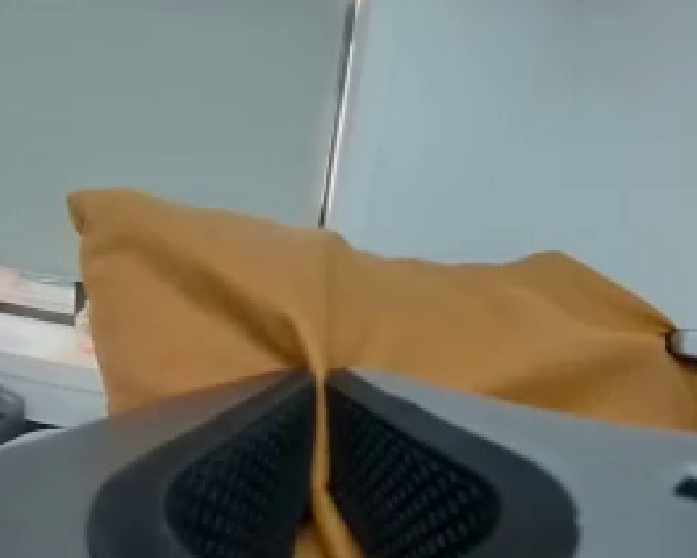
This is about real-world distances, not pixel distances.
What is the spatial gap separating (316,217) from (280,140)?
1.096ft

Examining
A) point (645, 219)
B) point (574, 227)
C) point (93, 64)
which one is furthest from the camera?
point (574, 227)

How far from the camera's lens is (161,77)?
122.1cm

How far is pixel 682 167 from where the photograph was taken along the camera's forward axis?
117.9 centimetres

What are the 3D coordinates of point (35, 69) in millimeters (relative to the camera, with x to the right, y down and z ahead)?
(-1166, -717, 1069)

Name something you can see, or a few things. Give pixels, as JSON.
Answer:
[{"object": "orange fabric", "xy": [327, 527]}]

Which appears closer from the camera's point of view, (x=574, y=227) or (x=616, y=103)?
(x=616, y=103)

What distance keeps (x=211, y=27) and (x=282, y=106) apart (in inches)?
16.17

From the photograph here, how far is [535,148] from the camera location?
1.512m

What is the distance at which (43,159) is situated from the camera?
1.180 metres

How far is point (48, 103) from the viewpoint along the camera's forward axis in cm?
112.5

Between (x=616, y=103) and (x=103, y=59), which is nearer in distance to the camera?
(x=103, y=59)

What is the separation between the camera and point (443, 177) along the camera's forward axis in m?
1.423

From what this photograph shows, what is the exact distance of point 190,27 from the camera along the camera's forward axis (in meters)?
1.192

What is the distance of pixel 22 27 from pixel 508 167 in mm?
1998

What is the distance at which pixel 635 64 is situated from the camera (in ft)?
4.220

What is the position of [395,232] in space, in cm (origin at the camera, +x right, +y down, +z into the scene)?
(17.1, -16.2, 142.8)

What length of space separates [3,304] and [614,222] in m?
2.524
